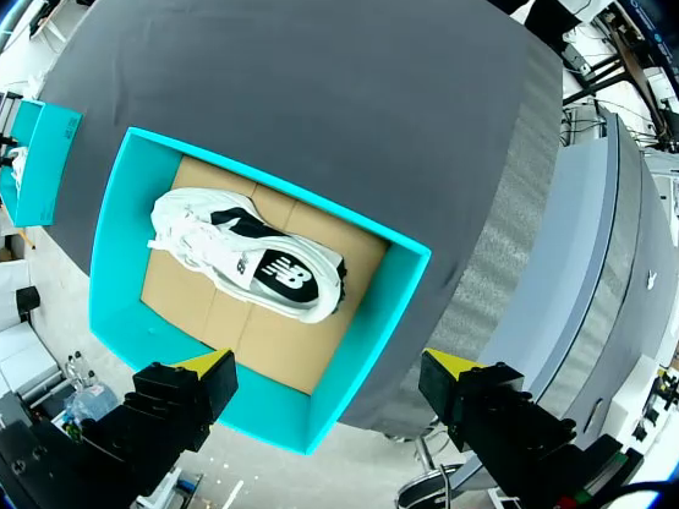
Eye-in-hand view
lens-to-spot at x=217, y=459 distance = 132.7 cm
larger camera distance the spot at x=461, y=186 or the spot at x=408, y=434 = the spot at x=408, y=434
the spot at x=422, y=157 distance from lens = 35.3 cm
